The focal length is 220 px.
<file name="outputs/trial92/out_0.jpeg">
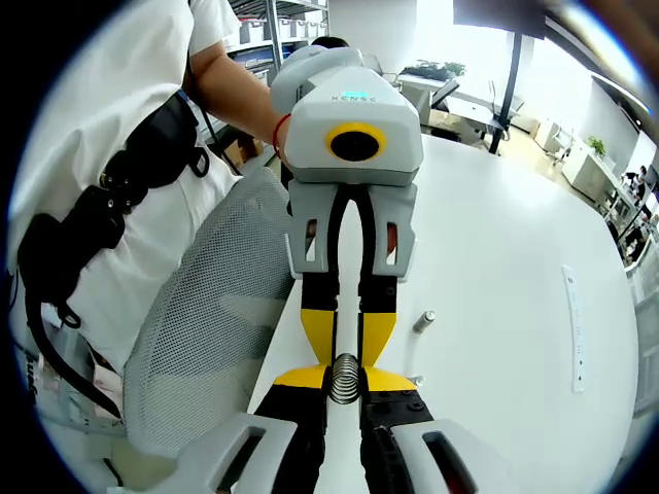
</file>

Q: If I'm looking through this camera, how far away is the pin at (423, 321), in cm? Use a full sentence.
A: Relative to the camera, the pin at (423, 321) sits at a depth of 25.3 cm.
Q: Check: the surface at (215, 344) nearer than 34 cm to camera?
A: Yep
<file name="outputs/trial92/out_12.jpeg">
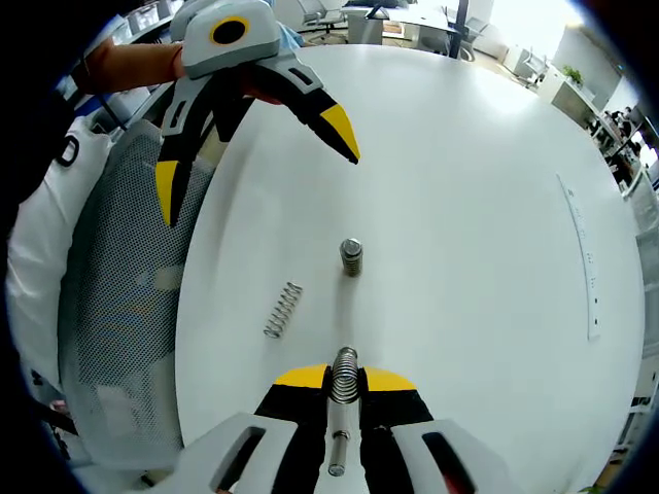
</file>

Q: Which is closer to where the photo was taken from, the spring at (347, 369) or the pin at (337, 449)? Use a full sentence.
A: From the camera's viewpoint, the closer of the spring at (347, 369) and the pin at (337, 449) is the spring.
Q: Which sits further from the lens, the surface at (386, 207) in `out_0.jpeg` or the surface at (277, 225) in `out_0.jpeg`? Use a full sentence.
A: Between the surface at (277, 225) in `out_0.jpeg` and the surface at (386, 207) in `out_0.jpeg`, the greater distance from the camera belongs to the surface at (277, 225) in `out_0.jpeg`.
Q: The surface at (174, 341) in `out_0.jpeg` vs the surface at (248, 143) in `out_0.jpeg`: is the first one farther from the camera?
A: Nope
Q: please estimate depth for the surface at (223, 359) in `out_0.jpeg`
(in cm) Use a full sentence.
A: The range from the camera to the surface at (223, 359) in `out_0.jpeg` is 25.4 cm.
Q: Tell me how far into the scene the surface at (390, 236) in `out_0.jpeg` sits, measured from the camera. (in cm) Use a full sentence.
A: Looking through the camera, the surface at (390, 236) in `out_0.jpeg` is about 13.4 cm away.
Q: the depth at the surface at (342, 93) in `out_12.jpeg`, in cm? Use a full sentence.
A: In camera coordinates, the surface at (342, 93) in `out_12.jpeg` has a depth of 28.2 cm.
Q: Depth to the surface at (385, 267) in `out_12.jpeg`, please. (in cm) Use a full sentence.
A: The surface at (385, 267) in `out_12.jpeg` sits 20.0 cm from the camera.
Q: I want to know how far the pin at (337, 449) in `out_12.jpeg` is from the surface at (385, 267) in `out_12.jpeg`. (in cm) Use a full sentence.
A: From the pin at (337, 449) in `out_12.jpeg` to the surface at (385, 267) in `out_12.jpeg` it is 18.6 cm.
